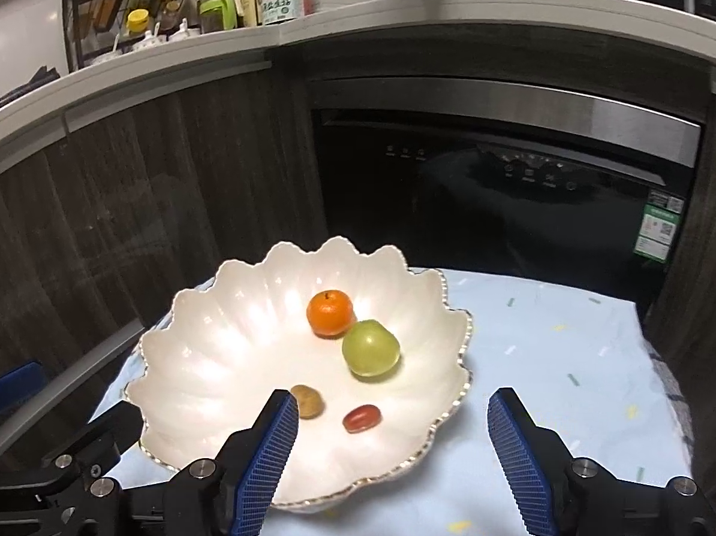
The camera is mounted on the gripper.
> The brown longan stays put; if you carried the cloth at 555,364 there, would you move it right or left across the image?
left
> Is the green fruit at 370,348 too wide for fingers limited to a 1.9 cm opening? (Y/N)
Y
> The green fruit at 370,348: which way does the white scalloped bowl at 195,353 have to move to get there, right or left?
right
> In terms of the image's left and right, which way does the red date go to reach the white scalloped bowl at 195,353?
left
